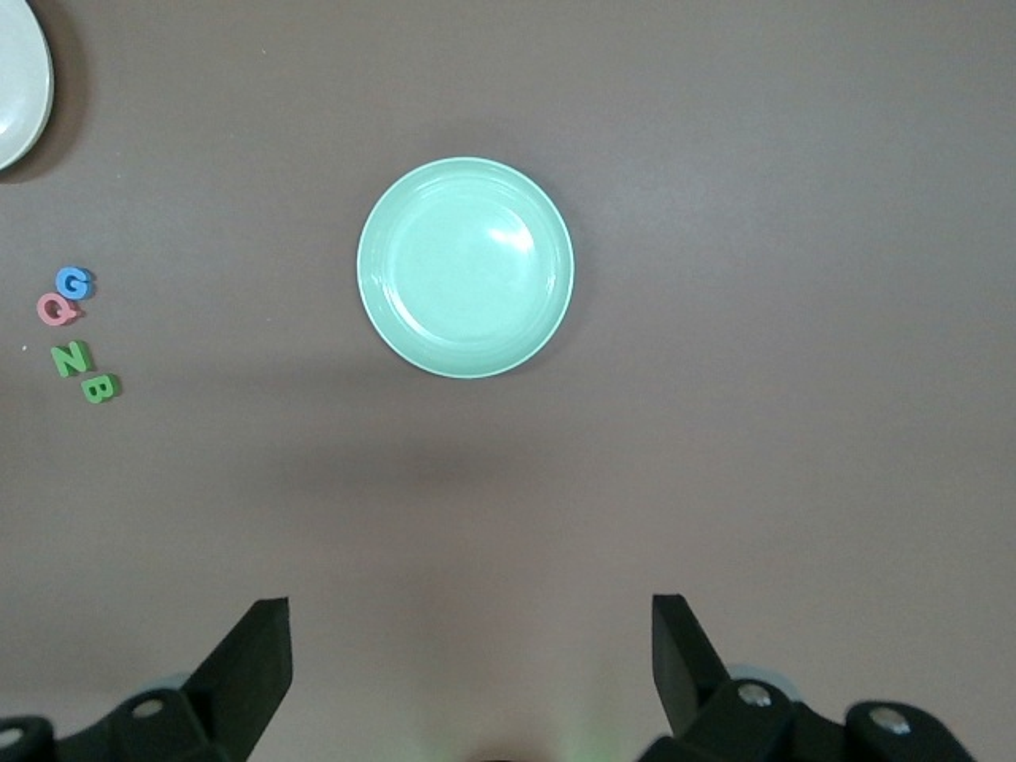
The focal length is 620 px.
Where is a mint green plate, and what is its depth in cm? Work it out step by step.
Location: (464, 261)
Opposite edges: (465, 157), (465, 377)
Span in the image = 377 - 157 = 220 px
True span ≈ 19.8 cm
Distance = focal length · true span / span in the image = 620 · 19.8 / 220 = 55.8 cm
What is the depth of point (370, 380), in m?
0.61
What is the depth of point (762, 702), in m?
0.10
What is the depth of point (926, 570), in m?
0.61
